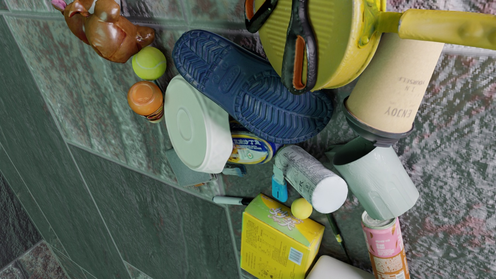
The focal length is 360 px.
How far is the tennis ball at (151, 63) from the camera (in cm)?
69.4
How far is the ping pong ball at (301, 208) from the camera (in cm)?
67.8
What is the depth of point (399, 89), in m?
0.381
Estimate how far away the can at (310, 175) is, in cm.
56.1
